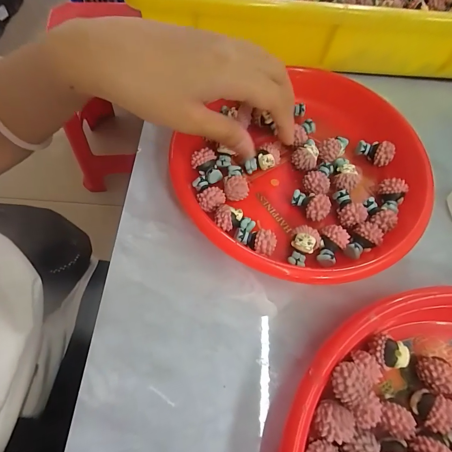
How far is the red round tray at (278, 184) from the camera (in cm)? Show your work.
Edge pixels: (168, 174), (433, 174)
Physical size ~ 20.9 cm
Size in the image = 433 - 168 = 265 px
Focal length ~ 290 px
Distance = focal length * physical size / size in the image = 290 * 20.9 / 265 = 22.9 cm
